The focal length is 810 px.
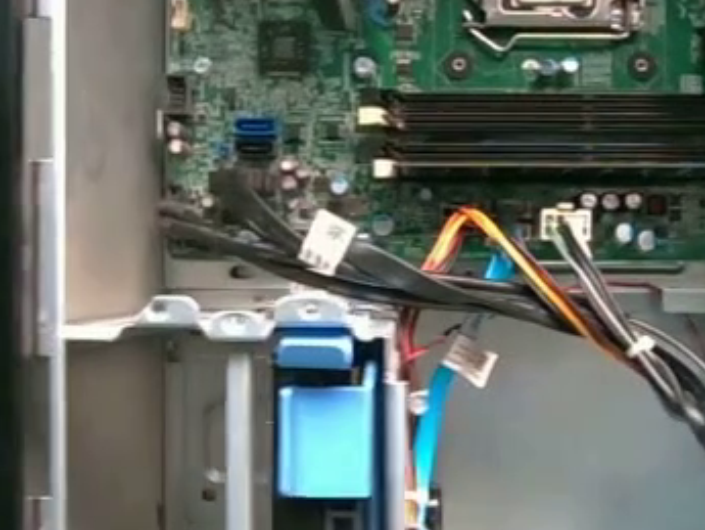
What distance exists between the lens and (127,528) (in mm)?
296

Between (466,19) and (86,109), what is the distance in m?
0.15

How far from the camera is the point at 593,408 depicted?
341 mm

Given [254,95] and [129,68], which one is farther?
[254,95]

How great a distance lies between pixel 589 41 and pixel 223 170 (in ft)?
0.51

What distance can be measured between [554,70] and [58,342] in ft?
0.73

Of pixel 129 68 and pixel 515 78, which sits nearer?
pixel 129 68

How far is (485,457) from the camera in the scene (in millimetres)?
344

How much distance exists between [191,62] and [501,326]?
6.67 inches

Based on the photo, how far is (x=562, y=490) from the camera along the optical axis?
0.34 metres

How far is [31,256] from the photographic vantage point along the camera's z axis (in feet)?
0.60

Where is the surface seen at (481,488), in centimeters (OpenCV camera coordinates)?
(5.6, 9.6, 34.4)

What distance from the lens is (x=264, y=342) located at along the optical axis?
0.20m

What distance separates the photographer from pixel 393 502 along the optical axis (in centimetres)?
20.1

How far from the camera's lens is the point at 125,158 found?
0.29 m

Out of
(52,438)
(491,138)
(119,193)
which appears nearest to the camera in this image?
(52,438)

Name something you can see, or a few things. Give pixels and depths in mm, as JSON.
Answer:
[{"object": "blue rail", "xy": [325, 438], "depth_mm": 191}]

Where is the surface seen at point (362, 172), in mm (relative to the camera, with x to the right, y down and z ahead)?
(5, -37, 330)
